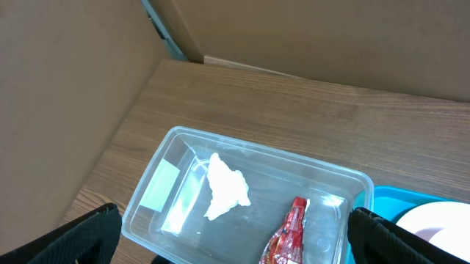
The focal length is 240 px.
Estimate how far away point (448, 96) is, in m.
0.422
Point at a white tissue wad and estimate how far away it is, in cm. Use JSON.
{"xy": [228, 183], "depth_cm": 39.3}
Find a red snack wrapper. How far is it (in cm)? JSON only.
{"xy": [283, 252], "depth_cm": 34.4}
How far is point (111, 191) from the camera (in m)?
0.503
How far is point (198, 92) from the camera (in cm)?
58.2
